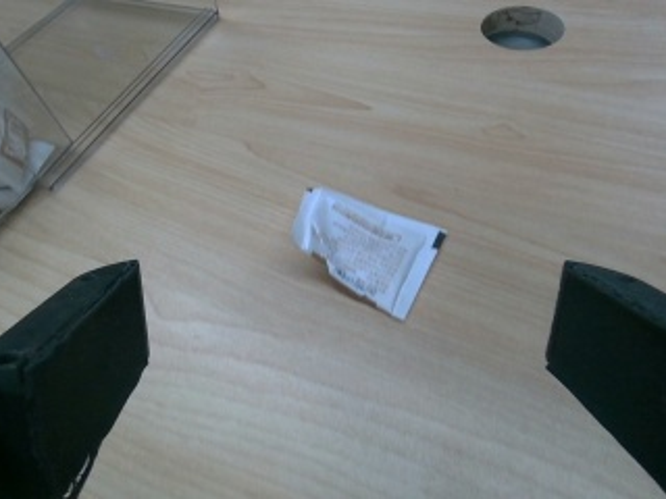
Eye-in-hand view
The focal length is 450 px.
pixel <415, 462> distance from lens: 162 millimetres
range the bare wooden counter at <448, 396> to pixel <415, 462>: 27 millimetres
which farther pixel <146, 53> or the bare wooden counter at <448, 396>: pixel <146, 53>
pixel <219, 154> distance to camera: 256 millimetres
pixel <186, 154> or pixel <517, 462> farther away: pixel <186, 154>
